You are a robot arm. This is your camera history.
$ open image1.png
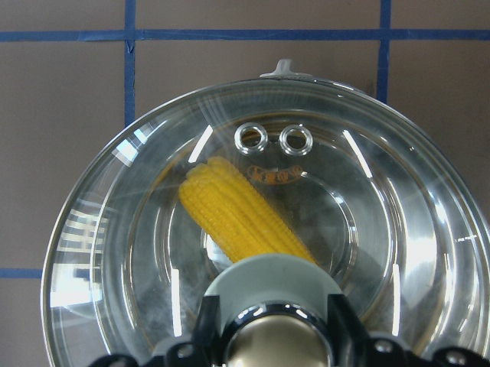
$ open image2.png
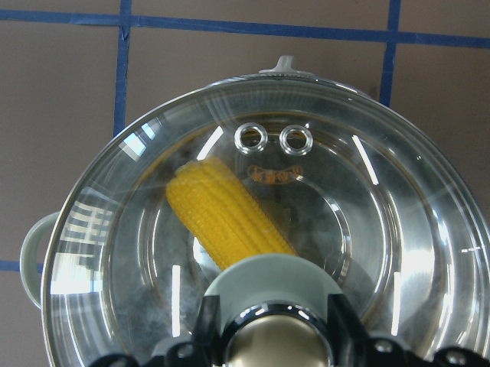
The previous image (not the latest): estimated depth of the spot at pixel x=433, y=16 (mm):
327
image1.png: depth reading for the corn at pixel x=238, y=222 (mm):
250
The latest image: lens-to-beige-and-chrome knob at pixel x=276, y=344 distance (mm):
132
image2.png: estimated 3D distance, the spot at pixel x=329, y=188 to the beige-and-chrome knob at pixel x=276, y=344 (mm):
168
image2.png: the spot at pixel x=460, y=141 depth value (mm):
322
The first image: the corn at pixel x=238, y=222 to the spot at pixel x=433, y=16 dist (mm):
267
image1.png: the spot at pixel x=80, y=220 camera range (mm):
207
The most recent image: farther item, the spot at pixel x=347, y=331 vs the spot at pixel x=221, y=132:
spot at pixel x=221, y=132
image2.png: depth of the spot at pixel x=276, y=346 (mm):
132
